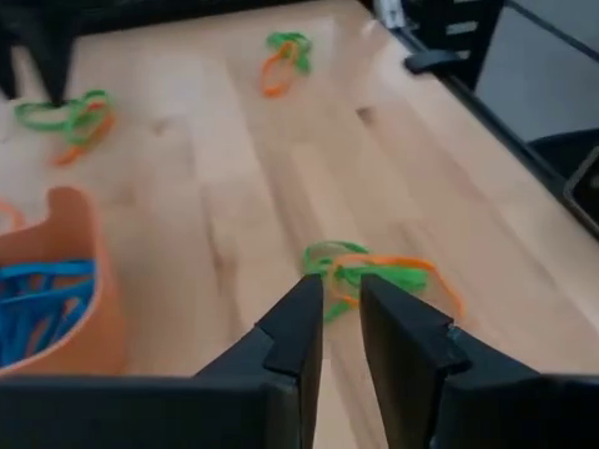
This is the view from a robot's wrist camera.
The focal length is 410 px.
**Between the spot at (53, 281) and the spot at (206, 137), what's closest to the camera? Reply in plain English.**
From the camera's viewpoint, the closer of the spot at (53, 281) and the spot at (206, 137) is the spot at (53, 281).

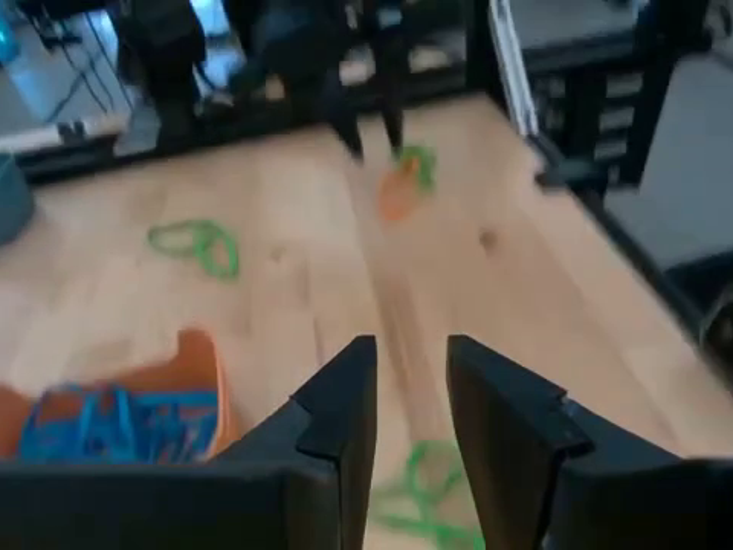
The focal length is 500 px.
**Between the spot at (115, 390) and the spot at (481, 446), what's closest to the camera? Reply in plain English.**
From the camera's viewpoint, the closer of the spot at (115, 390) and the spot at (481, 446) is the spot at (481, 446).

